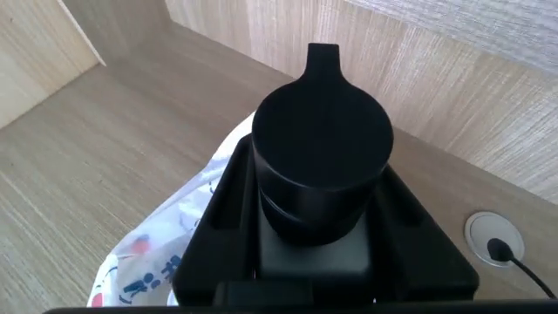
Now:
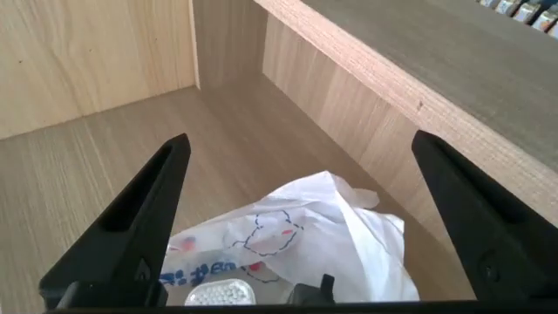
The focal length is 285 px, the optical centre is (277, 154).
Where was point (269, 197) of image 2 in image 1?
[214, 159]
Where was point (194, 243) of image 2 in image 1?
[149, 241]
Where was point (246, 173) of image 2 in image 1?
[190, 139]
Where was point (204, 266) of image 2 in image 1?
[174, 258]
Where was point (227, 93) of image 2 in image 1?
[139, 58]
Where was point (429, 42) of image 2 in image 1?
out of view
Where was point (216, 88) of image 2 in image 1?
[124, 57]
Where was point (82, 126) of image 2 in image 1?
out of view
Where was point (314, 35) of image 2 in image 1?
out of view
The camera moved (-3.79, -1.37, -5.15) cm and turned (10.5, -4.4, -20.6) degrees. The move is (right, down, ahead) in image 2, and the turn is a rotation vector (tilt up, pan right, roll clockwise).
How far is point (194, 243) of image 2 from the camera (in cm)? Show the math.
In image 1: (149, 241)
Lens distortion: small
Without the rotation = (149, 241) rotated by (-10.5, 4.4, 20.6) degrees = (135, 247)
Parallax in x = 135 - 194 = -59 px
Pixels from centre = 135 - 277 = -142 px
Depth = (focal length · move right - pixels from centre · move ahead) / parallax = (285 · (-3.79) - (-142) · (-5.15)) / (-59) = (-1080.15 - 731.3) / (-59) = -1811.45 / (-59) = 30.7 cm
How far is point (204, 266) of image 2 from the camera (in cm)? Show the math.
In image 1: (174, 258)
Lens distortion: small
Without the rotation = (174, 258) rotated by (-10.5, 4.4, 20.6) degrees = (151, 274)
Parallax in x = 151 - 204 = -53 px
Pixels from centre = 151 - 277 = -126 px
Depth = (focal length · move right - pixels from centre · move ahead) / parallax = (285 · (-3.79) - (-126) · (-5.15)) / (-53) = (-1080.15 - 648.9) / (-53) = -1729.05 / (-53) = 32.6 cm
